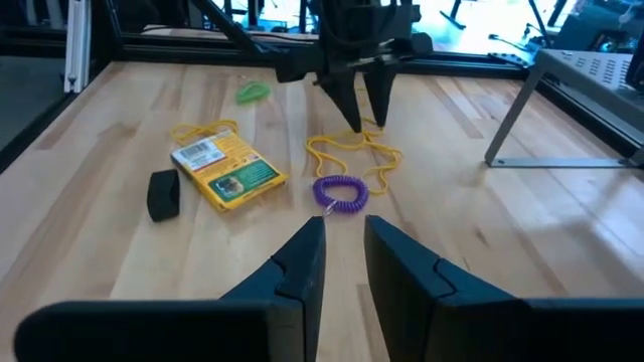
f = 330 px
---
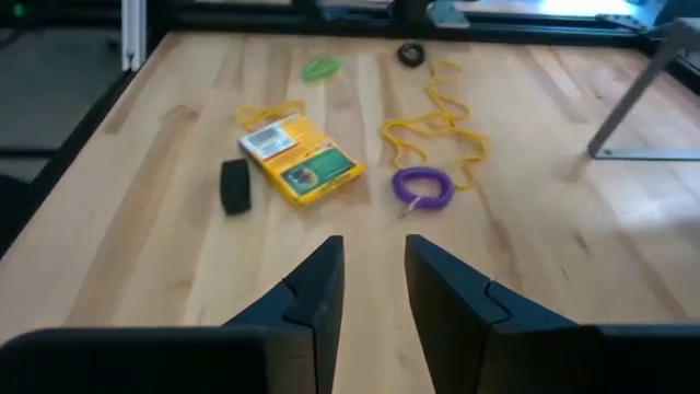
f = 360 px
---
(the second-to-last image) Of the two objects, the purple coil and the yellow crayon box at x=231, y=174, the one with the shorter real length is the purple coil.
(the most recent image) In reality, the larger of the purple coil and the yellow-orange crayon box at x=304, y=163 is the yellow-orange crayon box.
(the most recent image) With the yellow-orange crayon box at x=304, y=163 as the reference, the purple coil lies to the right in the picture.
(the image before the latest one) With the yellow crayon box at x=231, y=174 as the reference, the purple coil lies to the right in the picture.
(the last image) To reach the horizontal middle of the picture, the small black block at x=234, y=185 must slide right.
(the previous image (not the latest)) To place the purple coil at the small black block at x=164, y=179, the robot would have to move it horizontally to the left in the image.
